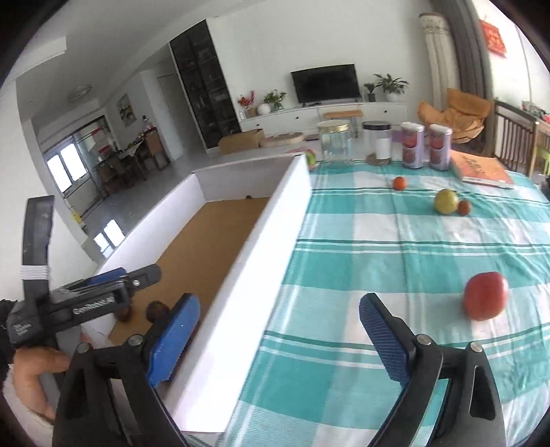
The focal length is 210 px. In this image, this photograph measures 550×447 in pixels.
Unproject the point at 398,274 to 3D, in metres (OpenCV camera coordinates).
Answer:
(0.167, 0.053, 0.259)

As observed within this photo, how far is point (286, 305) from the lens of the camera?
10.75 inches

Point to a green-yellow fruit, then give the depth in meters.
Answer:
(446, 201), 0.307 meters

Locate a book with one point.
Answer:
(481,170)

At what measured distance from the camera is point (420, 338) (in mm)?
69

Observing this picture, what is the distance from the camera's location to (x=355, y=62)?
1.89m

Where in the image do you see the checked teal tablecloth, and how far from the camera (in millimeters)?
(395,248), 295 millimeters

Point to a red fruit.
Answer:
(486,295)

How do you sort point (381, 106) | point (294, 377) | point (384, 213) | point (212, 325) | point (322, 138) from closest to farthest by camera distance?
point (212, 325)
point (294, 377)
point (384, 213)
point (322, 138)
point (381, 106)

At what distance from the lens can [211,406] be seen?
0.467 ft

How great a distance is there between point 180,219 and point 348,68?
9.252 feet

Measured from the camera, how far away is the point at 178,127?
380.2 centimetres

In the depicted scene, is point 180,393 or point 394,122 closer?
point 180,393

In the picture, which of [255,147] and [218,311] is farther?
[255,147]

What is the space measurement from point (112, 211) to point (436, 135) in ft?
13.51

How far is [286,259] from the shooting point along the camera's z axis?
0.32 meters

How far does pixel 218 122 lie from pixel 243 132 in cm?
59.4

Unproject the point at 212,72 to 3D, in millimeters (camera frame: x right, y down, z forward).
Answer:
(-987, -2468, 2369)

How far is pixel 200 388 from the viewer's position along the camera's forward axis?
134mm

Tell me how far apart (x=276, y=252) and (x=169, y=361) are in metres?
0.22

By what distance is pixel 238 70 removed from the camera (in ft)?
7.83
